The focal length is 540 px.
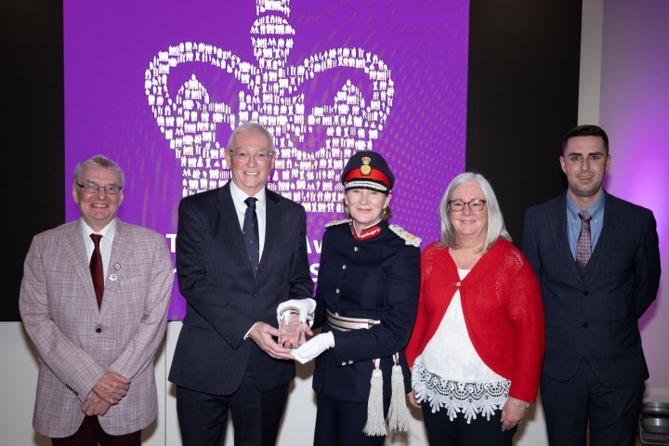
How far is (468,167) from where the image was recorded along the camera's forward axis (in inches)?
144

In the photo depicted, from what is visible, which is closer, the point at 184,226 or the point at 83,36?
the point at 184,226

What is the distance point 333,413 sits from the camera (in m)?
2.27

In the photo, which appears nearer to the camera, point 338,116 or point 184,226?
point 184,226

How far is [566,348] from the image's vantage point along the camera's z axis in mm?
2576

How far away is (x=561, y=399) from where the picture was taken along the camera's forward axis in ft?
8.55

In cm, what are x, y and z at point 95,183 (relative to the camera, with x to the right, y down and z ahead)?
(-108, -18, 241)

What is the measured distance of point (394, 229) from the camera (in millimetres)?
2340

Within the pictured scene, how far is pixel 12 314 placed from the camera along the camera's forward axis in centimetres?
342

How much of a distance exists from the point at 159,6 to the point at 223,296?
2166 mm

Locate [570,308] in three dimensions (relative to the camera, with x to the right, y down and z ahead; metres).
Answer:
(1.13, 0.41, 2.56)

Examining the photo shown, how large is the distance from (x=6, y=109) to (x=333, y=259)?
240 centimetres

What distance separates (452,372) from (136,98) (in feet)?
8.40

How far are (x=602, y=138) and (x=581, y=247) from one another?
56 centimetres

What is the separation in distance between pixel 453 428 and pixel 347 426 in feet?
1.54

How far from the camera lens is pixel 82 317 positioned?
2361mm

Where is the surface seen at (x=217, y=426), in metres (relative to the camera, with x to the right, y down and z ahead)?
(-0.51, 0.90, 2.36)

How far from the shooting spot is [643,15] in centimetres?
427

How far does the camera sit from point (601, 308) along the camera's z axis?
2527 mm

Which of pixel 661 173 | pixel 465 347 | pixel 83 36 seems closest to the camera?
pixel 465 347

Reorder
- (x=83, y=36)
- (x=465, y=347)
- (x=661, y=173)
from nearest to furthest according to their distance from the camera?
(x=465, y=347) → (x=83, y=36) → (x=661, y=173)

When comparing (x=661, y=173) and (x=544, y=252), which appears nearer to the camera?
(x=544, y=252)

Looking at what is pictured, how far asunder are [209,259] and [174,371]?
515 mm
